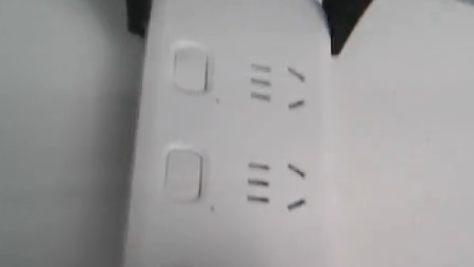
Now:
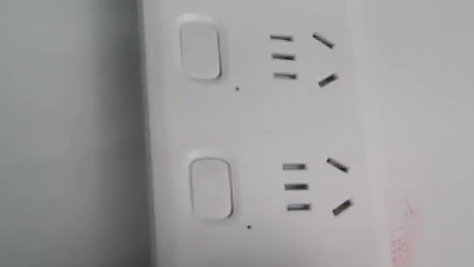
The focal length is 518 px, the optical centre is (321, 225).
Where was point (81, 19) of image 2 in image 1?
[69, 238]
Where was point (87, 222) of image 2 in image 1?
out of view
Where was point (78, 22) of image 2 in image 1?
[65, 242]
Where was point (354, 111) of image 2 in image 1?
out of view
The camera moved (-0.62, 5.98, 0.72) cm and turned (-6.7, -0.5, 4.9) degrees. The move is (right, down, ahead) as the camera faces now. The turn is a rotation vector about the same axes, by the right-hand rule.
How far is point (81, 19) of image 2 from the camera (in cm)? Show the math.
Same point in image 1: (69, 238)
Lens distortion: small
Corrected for the turn = (69, 238) rotated by (6.7, 0.5, -4.9) degrees = (74, 199)
Disparity in y = 199 - 19 = 180 px
Pixels from centre = 199 - 225 = -26 px
Depth = (focal length * move down - pixels from centre * move ahead) / disparity = (518 * 5.98 - (-26) * 0.72) / 180 = (3097.64 - (-18.72)) / 180 = 3116.36 / 180 = 17.3 cm
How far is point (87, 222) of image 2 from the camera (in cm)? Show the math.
Same point in image 1: out of view, so can't triangulate
Estimated depth ~ 16.5 cm
